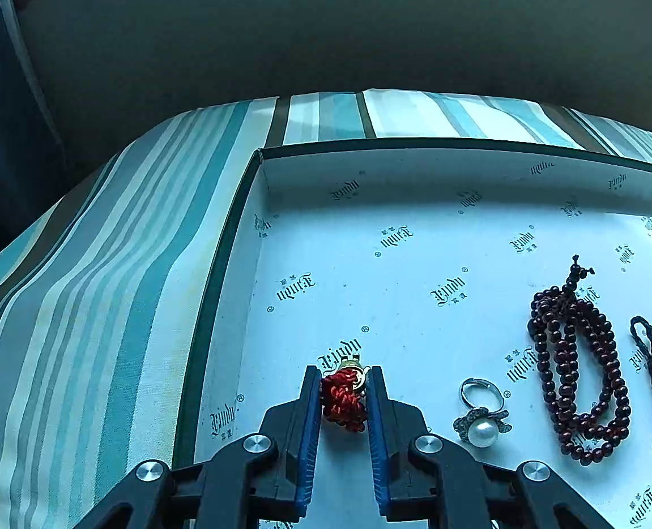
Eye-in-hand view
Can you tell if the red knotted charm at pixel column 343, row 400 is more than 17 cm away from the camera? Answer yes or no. No.
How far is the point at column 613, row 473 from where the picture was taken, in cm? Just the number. 8.5
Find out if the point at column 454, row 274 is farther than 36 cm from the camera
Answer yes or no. No.
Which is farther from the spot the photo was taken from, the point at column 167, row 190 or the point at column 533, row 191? point at column 167, row 190
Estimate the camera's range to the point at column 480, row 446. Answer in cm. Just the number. 10.0
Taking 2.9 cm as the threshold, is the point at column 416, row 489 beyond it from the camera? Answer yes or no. Yes.
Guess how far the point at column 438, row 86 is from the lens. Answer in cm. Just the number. 57.3
